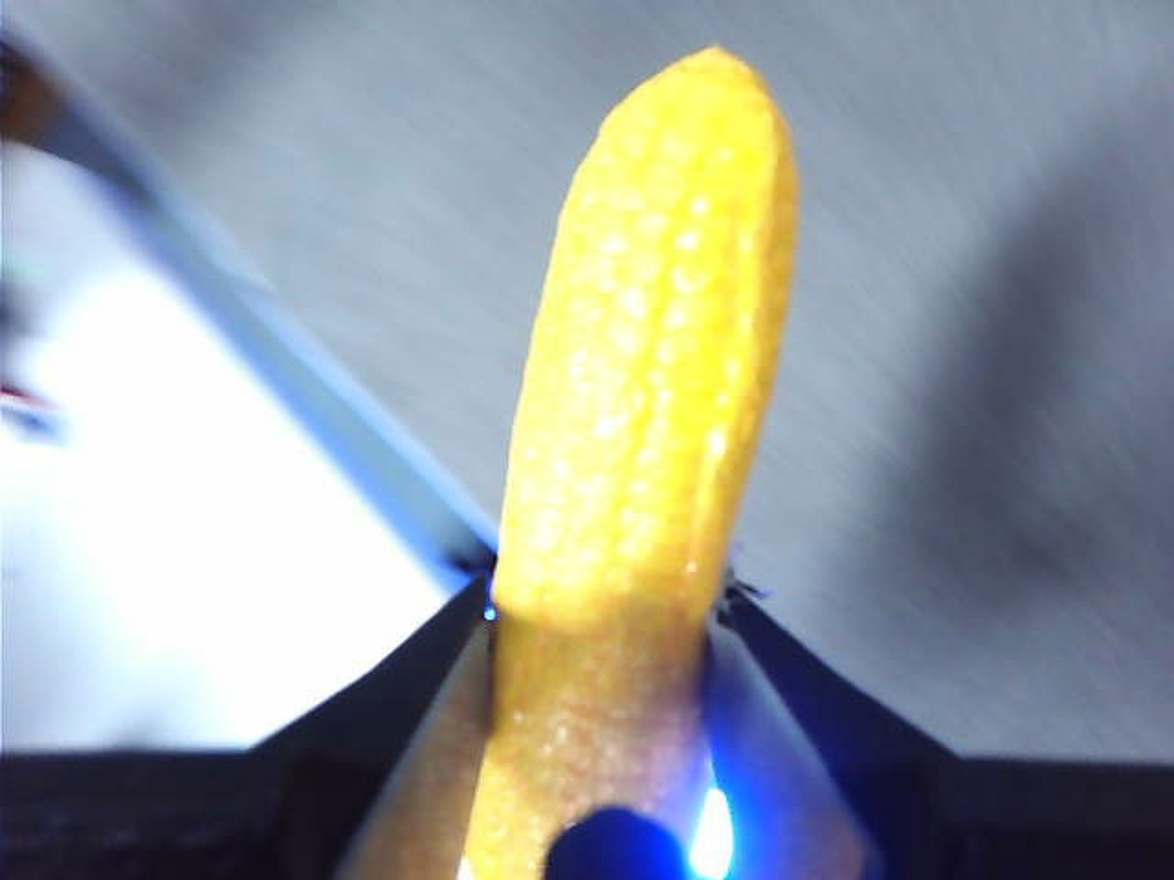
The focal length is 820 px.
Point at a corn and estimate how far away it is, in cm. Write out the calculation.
Pixel: (642, 422)
Edge pixels: (510, 445), (742, 493)
Size in the image = sqrt((742 - 510)**2 + (493 - 445)**2) = 237 px
True size ~ 3.6 cm
Distance = focal length * true size / size in the image = 820 * 3.6 / 237 = 12.5 cm
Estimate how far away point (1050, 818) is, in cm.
7.6
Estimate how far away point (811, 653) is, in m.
0.116
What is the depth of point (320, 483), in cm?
31.2
